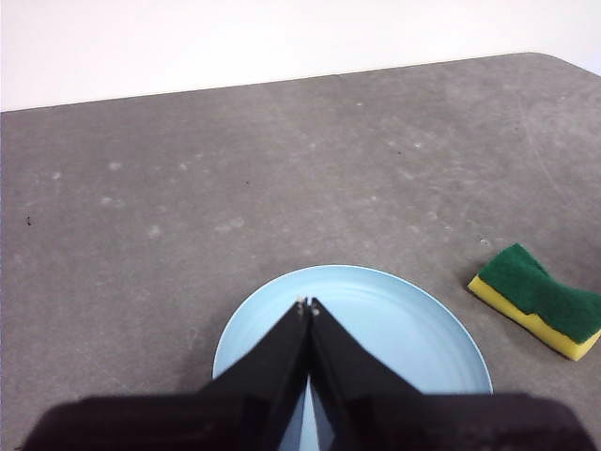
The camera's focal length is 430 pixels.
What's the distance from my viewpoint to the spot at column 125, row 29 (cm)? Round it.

about 62 centimeters

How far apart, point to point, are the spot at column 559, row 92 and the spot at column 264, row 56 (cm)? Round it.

about 58 centimeters

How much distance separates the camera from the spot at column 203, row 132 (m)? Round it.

about 0.61 meters

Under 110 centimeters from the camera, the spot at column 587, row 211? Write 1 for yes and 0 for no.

1

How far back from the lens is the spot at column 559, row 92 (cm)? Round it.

about 84 centimeters

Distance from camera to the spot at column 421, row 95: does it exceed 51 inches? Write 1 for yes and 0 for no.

0

